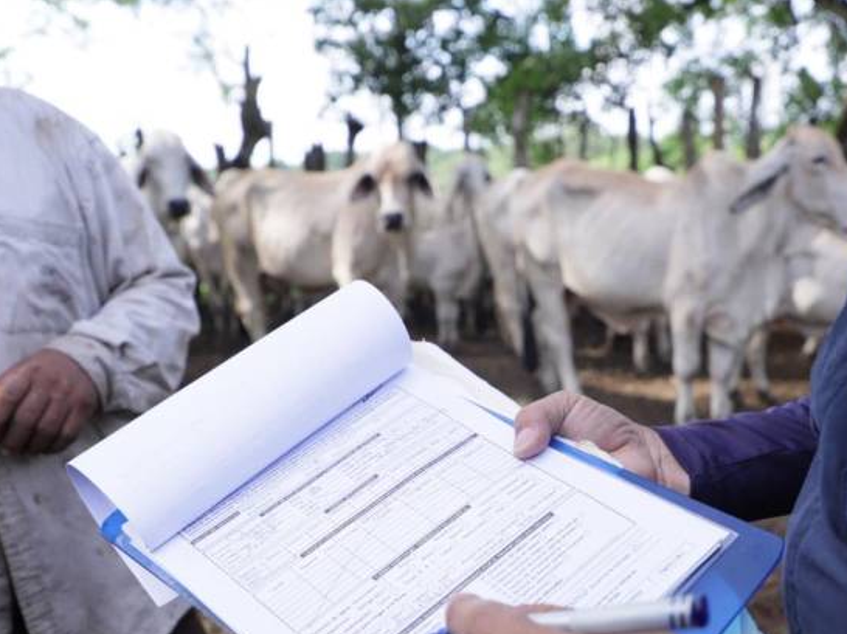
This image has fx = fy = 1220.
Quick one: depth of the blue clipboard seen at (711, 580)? Roughly 65.2 cm from the viewpoint.
